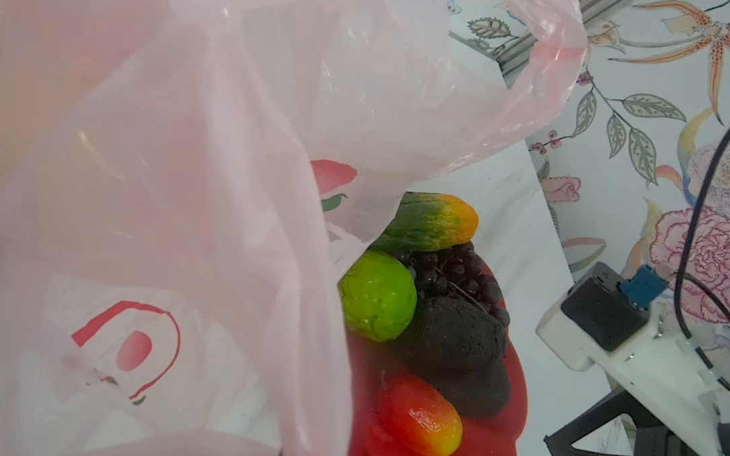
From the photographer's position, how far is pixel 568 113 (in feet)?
2.764

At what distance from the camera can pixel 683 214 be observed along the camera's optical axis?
730mm

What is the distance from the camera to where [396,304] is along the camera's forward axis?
33.4 centimetres

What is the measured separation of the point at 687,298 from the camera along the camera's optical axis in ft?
2.371

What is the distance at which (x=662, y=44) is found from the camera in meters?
0.753

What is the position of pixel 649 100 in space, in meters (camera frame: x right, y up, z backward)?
(0.443, 0.192, -0.763)

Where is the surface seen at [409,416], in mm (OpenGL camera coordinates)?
(30, -127, -344)

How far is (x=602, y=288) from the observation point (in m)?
0.246

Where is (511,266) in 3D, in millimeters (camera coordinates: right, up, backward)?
(187, -44, -626)

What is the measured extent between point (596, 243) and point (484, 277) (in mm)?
464

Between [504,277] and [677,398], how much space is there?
1.185 ft

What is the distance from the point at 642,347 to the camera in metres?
0.243

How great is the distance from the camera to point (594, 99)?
817 millimetres

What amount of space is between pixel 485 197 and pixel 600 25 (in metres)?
0.411

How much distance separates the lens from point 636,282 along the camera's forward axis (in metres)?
0.249
